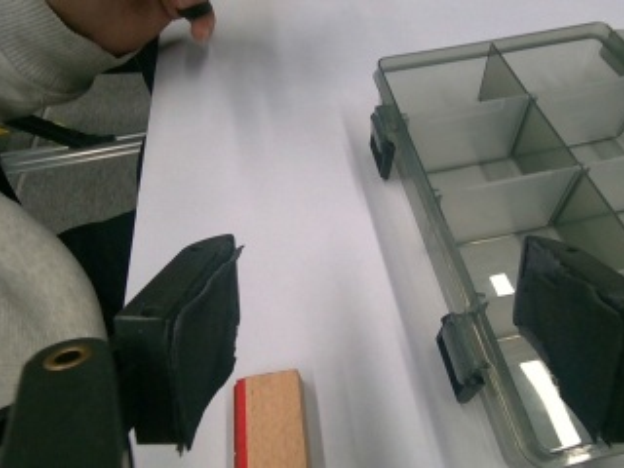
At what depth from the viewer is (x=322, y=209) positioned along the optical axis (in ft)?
0.733

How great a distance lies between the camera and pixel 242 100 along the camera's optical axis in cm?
28.4

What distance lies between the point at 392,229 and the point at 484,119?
0.070 meters

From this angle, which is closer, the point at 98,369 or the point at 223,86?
the point at 98,369

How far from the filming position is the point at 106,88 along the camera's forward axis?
4.943 feet

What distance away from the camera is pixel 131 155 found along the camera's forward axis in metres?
1.271

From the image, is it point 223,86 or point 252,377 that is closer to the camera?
point 252,377

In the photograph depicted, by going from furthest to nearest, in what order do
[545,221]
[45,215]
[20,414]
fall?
[45,215]
[545,221]
[20,414]

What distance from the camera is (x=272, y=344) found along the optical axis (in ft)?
0.604

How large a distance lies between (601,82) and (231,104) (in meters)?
0.213

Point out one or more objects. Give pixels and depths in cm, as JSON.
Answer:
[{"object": "small wooden block", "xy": [272, 422], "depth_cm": 15.0}]

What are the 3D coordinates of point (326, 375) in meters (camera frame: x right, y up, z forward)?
(0.006, -0.058, 0.173)

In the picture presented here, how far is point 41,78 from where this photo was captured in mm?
296

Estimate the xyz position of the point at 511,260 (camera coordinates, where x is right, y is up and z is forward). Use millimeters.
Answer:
(93, -12, 190)

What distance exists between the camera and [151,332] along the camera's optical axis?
67 millimetres

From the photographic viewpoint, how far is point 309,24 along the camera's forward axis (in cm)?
33.0

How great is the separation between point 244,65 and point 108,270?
18.2 cm

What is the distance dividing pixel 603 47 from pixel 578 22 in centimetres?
9.5
